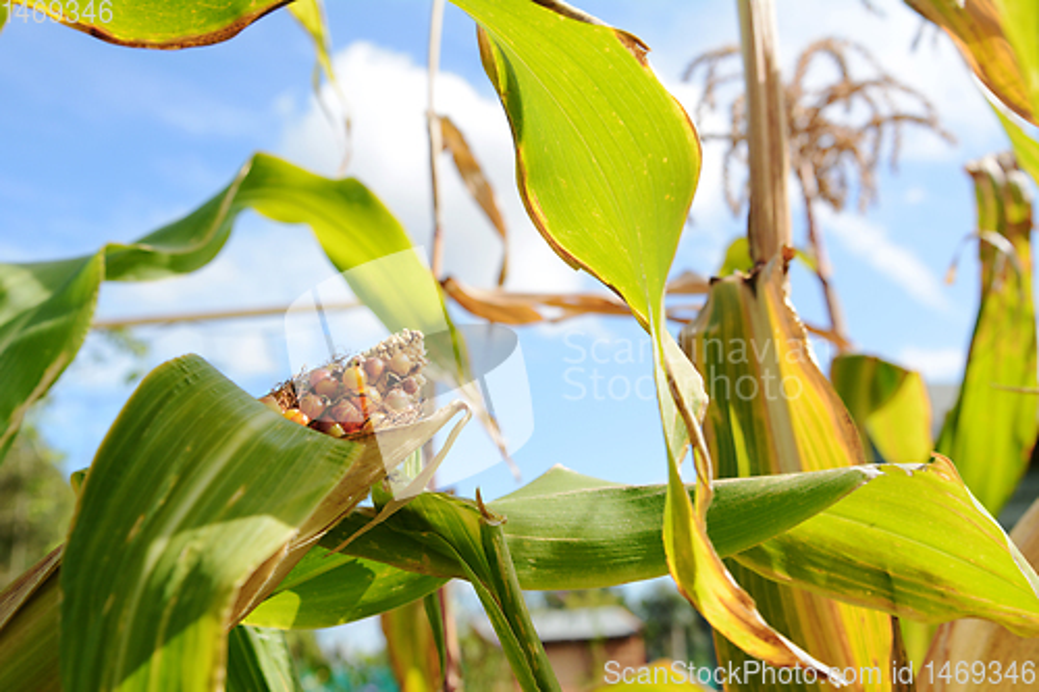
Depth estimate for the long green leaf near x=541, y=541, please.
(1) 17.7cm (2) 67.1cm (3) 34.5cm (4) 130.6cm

3

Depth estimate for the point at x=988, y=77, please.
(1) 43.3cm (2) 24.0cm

1

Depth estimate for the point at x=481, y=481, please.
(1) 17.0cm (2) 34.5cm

2

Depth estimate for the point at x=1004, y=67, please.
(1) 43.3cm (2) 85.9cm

1

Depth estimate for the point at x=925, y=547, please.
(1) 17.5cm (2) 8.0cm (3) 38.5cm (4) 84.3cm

3

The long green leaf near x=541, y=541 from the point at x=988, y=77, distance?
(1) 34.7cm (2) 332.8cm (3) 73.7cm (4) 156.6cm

1

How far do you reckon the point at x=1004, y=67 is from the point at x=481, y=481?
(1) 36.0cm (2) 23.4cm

1

